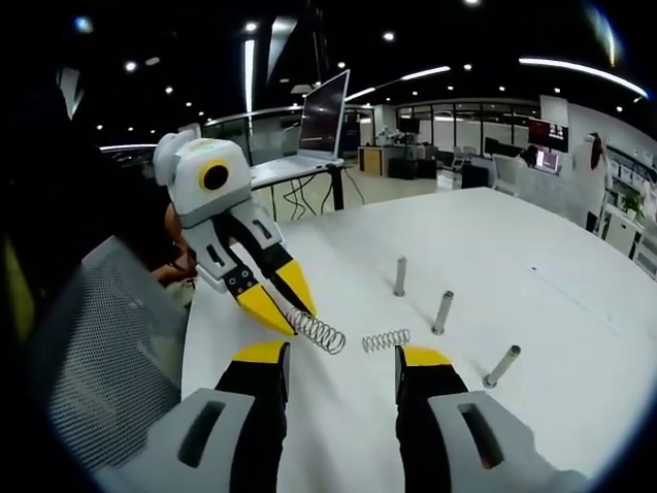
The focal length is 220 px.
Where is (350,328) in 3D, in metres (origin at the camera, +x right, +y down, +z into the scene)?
(0.025, 0.097, 0.245)

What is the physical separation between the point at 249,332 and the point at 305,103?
76.2cm

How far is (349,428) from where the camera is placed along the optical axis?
0.137m

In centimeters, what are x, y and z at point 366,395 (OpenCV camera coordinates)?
(3.4, 13.7, 16.6)

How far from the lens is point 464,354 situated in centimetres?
18.2

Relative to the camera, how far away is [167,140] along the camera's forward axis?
0.132 m

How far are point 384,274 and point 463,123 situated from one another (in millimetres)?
6413

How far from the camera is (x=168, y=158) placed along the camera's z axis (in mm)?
131

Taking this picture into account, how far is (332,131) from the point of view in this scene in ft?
1.599

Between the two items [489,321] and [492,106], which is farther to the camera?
[492,106]

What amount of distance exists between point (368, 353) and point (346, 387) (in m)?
0.047

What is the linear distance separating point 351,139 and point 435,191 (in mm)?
3194

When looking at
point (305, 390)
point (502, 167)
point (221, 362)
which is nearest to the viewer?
point (305, 390)

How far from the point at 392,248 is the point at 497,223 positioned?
35.8 cm

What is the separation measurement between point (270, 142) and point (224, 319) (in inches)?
251.60

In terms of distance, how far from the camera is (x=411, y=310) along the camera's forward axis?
0.843 feet

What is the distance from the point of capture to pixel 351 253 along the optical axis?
403 millimetres

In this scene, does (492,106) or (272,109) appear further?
(272,109)

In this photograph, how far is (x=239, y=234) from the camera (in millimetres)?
196

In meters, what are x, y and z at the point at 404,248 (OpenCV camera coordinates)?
(0.146, 0.003, 0.402)

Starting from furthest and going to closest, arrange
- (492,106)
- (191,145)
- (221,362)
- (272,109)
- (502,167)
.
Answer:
(272,109)
(492,106)
(502,167)
(221,362)
(191,145)

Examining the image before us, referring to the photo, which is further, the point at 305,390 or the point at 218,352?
the point at 218,352

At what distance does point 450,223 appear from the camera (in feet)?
1.611
